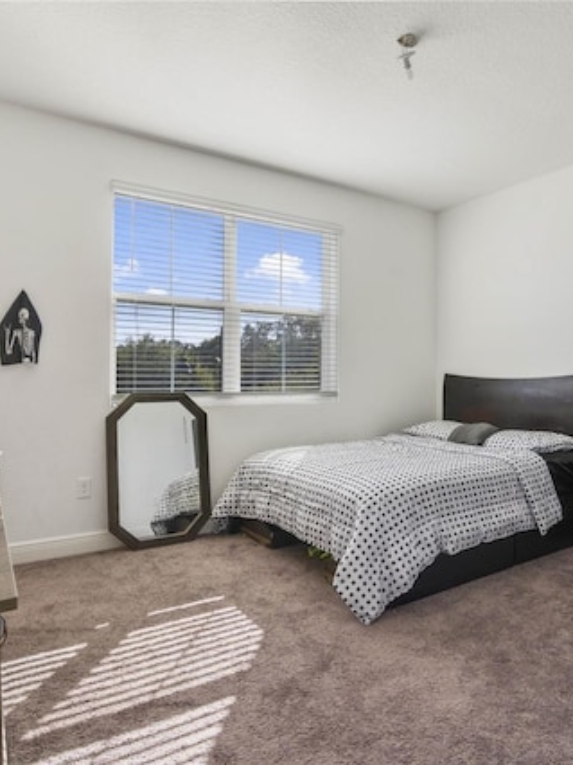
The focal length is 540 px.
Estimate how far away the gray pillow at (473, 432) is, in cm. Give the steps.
Edges: (447, 440), (499, 428)
True size: about 38.6 cm
Apparent size = sqrt((499 - 447)^2 + (440 - 428)^2) = 53 px
Distance = focal length * true size / apparent size = 540 * 38.6 / 53 = 393.3 cm
